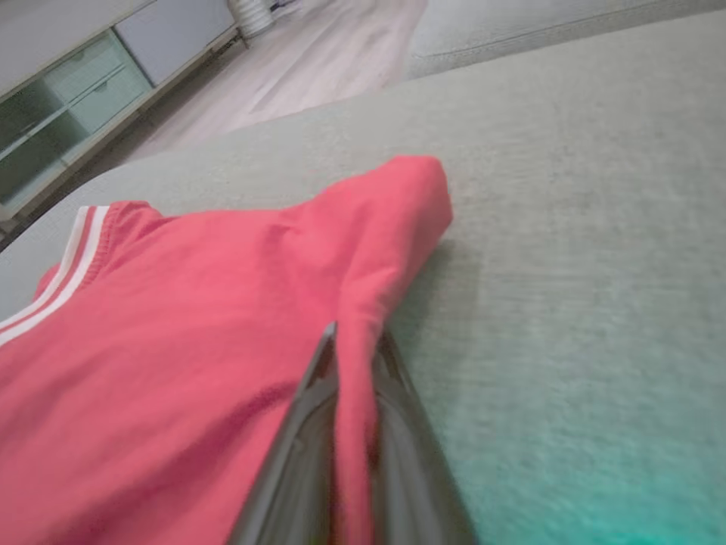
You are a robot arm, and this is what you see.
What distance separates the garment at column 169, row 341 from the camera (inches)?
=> It's roughly 4.7 in from the lens.
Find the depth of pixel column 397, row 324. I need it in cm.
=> Looks like 11.7 cm.
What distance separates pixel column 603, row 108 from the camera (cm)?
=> Its depth is about 15.7 cm.
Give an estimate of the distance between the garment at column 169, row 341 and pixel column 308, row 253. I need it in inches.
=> Roughly 2.2 in in a straight line.
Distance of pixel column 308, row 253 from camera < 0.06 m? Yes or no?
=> No.
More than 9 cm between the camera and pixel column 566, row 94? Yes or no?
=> Yes.
